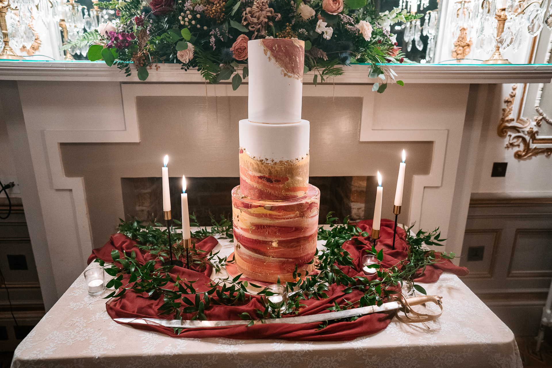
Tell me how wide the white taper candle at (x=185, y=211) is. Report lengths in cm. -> around 1.9cm
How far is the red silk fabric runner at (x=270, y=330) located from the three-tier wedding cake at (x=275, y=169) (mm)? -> around 425mm
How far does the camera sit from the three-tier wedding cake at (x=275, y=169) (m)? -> around 1.048m
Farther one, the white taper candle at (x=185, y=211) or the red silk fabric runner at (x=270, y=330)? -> the white taper candle
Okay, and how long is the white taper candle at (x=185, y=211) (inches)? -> around 7.2in
